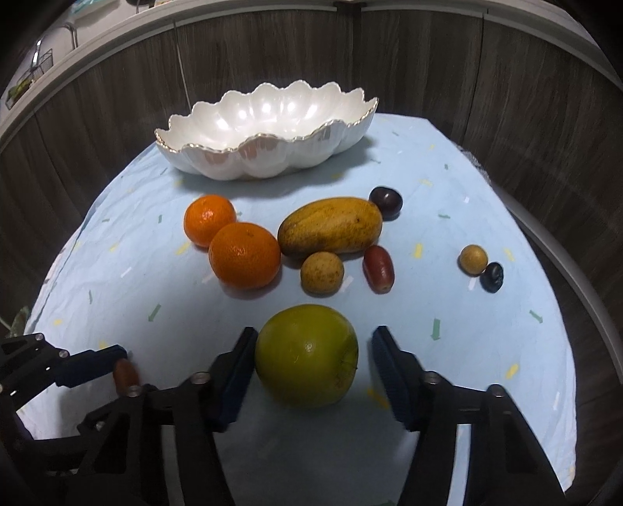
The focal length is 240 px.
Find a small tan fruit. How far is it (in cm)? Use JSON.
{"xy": [322, 272], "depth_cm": 14.1}
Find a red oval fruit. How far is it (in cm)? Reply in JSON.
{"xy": [379, 268], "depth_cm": 14.8}
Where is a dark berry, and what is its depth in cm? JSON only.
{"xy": [491, 277], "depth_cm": 13.9}
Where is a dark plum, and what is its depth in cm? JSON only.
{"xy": [385, 202], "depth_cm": 18.3}
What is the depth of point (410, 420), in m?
0.061
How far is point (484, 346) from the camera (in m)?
0.119
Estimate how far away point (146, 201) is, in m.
0.234
